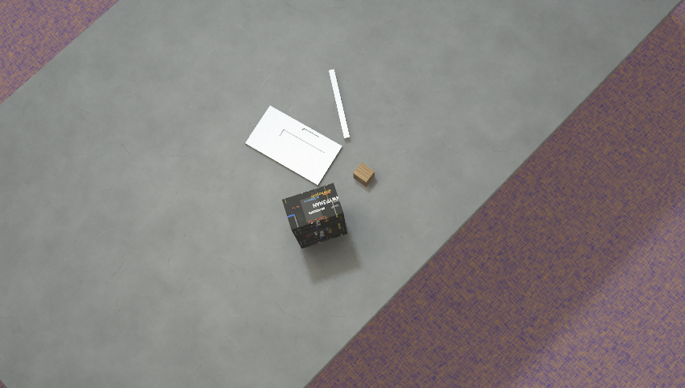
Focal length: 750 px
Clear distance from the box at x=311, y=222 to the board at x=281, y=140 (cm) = 4.2
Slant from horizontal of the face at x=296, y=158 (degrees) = 0
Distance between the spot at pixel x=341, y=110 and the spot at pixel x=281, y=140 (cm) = 10.7
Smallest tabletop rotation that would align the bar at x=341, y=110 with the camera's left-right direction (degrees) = 78
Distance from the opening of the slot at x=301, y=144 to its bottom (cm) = 0.4
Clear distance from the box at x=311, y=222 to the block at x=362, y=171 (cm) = 5.2
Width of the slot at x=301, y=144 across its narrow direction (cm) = 1.3
